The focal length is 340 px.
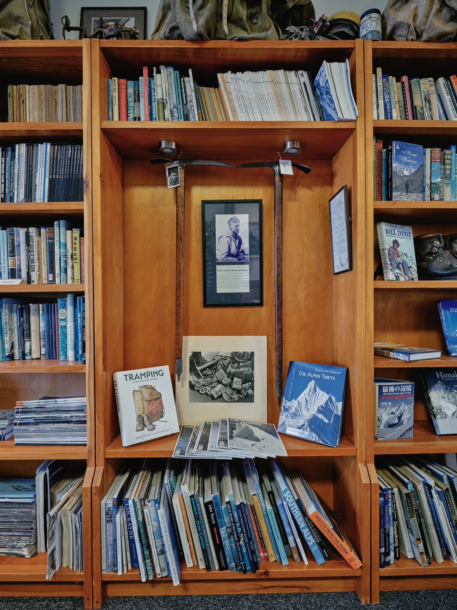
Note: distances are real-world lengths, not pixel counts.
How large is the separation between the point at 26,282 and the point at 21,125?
1.94 feet

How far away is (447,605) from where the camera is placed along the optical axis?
1258mm

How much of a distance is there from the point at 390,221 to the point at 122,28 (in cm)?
135

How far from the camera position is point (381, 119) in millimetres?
1336

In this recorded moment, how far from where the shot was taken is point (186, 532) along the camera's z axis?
4.18 feet

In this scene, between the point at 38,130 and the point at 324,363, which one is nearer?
the point at 38,130

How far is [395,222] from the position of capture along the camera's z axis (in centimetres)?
159

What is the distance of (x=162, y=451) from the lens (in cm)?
128

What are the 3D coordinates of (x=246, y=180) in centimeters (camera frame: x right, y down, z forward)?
(8, -57, 156)

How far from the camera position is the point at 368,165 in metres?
1.28

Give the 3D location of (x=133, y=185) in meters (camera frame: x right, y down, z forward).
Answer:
(-0.44, -0.55, 1.56)

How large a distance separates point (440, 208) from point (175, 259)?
109cm

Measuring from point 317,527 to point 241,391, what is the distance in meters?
0.59

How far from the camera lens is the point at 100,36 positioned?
4.47 feet

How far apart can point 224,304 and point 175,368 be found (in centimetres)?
36

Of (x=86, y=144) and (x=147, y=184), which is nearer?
(x=86, y=144)

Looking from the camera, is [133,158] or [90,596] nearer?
[90,596]

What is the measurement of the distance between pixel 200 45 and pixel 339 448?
160 centimetres

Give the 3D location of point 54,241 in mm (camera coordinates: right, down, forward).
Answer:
(-698, -252, 1363)

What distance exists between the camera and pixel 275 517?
130 centimetres

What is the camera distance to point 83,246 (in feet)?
4.47
